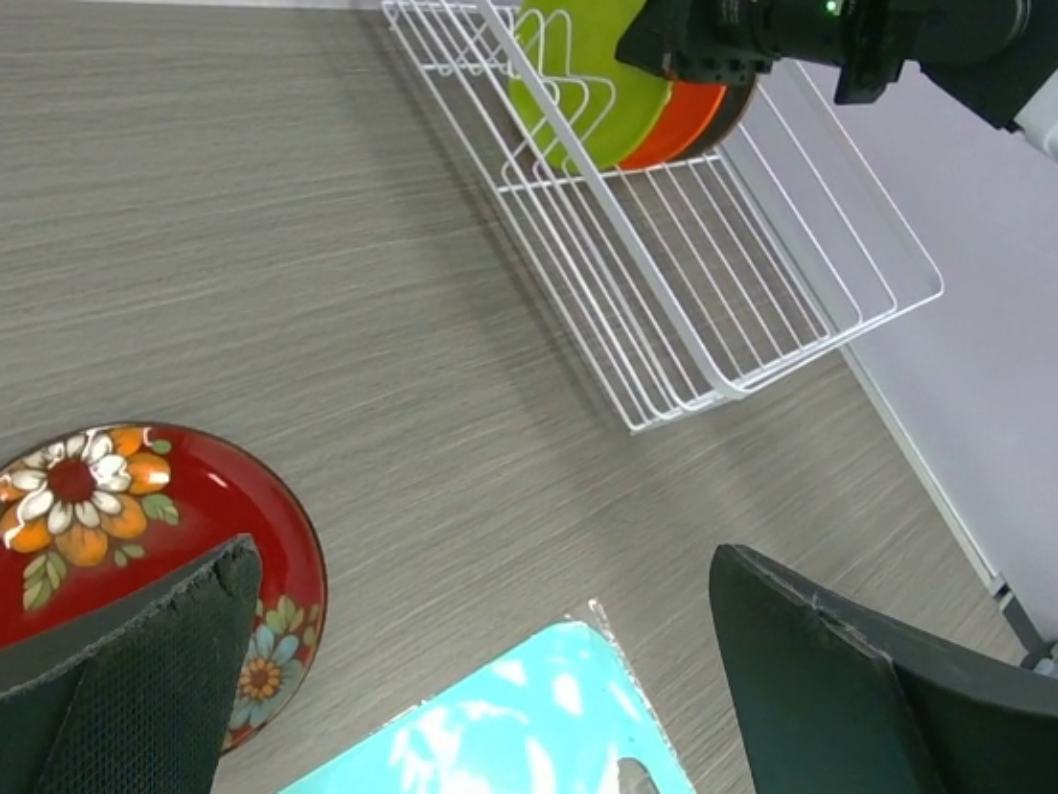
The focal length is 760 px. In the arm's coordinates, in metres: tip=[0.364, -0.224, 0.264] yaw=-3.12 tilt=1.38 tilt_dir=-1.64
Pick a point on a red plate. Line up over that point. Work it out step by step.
Red plate: pixel (102, 543)
Going straight down, the gripper lands at: (267, 721)
Offset right in the image ≈ -0.082 m
Offset up in the image ≈ 0.070 m
Image right, in the arm's axes = (cos(yaw), sin(yaw)) = (cos(-3.12), sin(-3.12)) = (-1.000, -0.022)
Image up, in the arm's axes = (-sin(yaw), cos(yaw)) = (0.022, -1.000)
Move = offset right · image right + offset up · image up = -0.082 · (-1.000, -0.022) + 0.070 · (0.022, -1.000) = (0.084, -0.068) m
Target = tip + move = (0.364, -0.224) + (0.084, -0.068) = (0.448, -0.292) m
Distance to move = √(0.084² + (-0.068)²) = 0.108 m
Already lined up (within 0.02 m)? 0.108 ≥ 0.02, so no
